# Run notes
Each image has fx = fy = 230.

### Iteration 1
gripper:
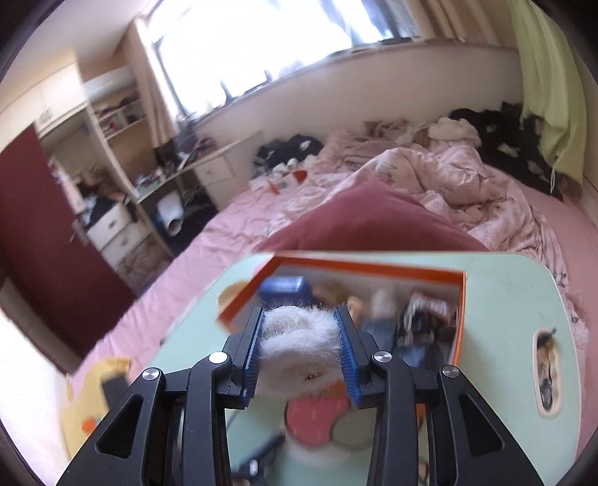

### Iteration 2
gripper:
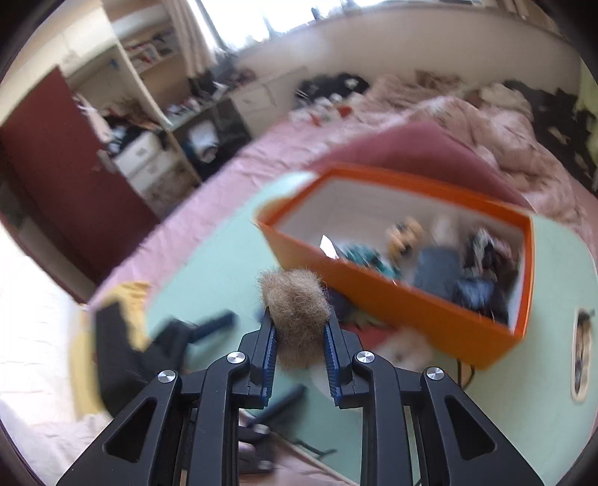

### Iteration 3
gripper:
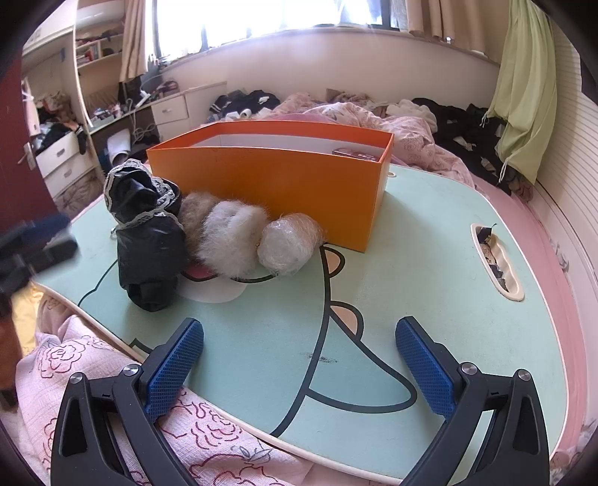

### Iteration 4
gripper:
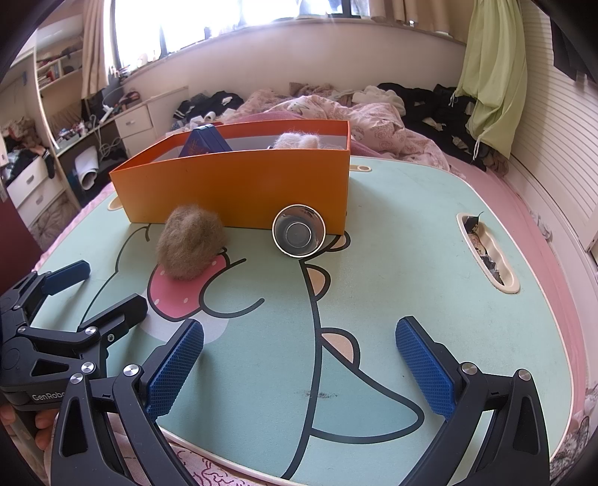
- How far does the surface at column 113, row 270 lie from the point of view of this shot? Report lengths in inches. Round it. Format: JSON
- {"value_in": 6}
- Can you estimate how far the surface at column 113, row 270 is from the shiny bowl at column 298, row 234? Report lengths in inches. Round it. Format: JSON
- {"value_in": 7}
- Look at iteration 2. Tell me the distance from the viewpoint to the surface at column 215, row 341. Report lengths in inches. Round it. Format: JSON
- {"value_in": 10}
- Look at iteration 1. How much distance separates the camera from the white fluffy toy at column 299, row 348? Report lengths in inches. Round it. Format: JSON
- {"value_in": 4}
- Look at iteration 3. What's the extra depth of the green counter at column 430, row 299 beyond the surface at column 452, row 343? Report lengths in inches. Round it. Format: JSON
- {"value_in": 1}
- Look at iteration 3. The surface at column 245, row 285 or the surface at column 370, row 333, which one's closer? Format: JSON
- {"value": "surface at column 370, row 333"}
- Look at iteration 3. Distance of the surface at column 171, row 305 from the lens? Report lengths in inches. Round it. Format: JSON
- {"value_in": 5}
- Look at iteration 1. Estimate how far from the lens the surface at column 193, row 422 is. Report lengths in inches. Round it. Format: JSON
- {"value_in": 2}
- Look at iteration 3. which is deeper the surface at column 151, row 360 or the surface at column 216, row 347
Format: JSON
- {"value": "surface at column 216, row 347"}
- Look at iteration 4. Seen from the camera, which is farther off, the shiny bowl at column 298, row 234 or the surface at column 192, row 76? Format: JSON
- {"value": "surface at column 192, row 76"}
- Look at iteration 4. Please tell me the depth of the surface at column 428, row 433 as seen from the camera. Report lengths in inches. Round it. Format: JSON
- {"value_in": 3}
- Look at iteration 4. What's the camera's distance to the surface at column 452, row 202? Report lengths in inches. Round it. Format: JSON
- {"value_in": 9}
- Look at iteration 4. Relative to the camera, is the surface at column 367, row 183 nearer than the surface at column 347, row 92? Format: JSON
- {"value": true}
